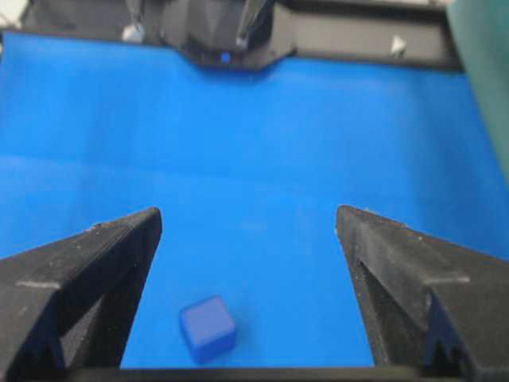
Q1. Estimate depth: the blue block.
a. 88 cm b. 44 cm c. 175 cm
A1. b

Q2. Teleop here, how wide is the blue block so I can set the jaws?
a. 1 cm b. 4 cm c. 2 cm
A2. b

